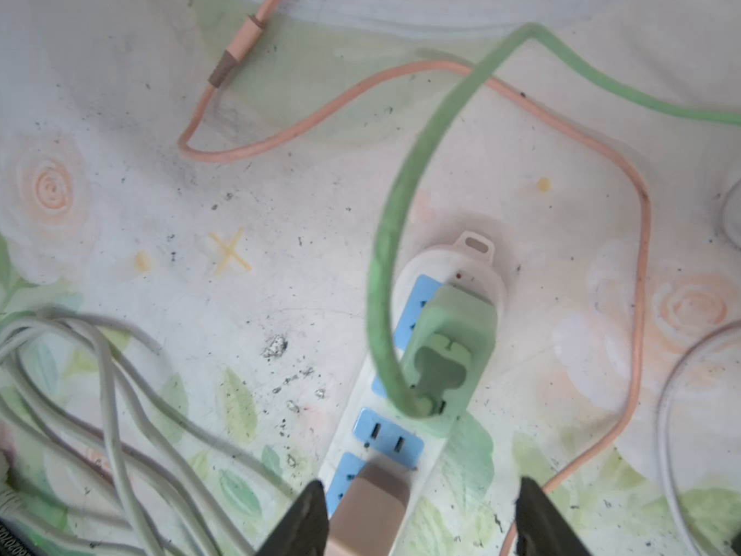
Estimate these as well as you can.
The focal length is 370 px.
Along the direction of approach, how far does the power strip at (378, 436) lie ahead of the tips? No need to be exact. Spell it out. seven centimetres
From the wrist camera, does the power strip at (378, 436) show up left or right of the gripper? left
